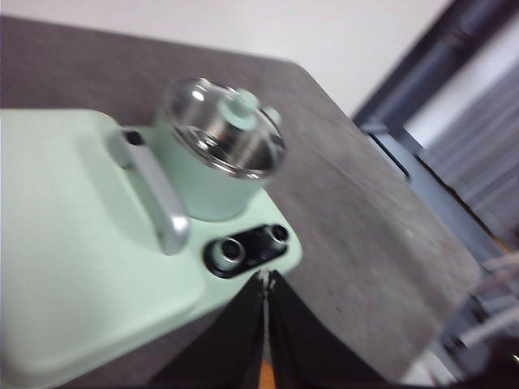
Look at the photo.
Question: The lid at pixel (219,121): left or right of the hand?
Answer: left

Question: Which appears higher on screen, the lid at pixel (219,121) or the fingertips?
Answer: the lid at pixel (219,121)

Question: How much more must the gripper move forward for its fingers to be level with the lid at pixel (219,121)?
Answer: 32.8 cm

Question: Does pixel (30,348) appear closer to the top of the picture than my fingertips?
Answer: no

